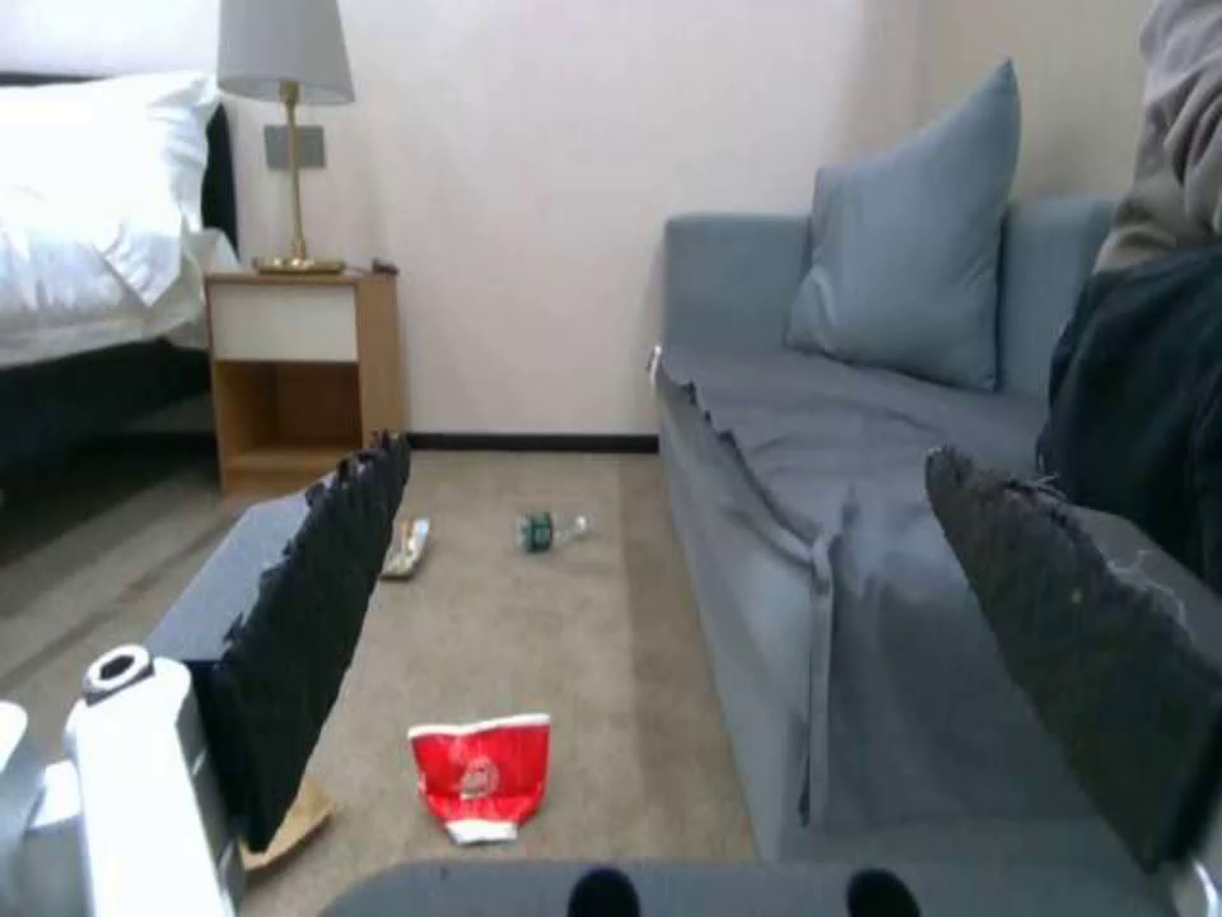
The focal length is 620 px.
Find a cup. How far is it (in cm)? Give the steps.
Position in the image: (483, 771)
Opposite edges: (421, 788), (549, 774)
Apparent span = √((549 - 421)² + (788 - 774)²) = 129 px
Actual span ≈ 15.2 cm
Depth = focal length × actual span / apparent span = 620 × 15.2 / 129 = 73.1 cm
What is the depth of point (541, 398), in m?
2.040
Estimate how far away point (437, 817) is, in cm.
74.6
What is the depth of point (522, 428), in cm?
205.5
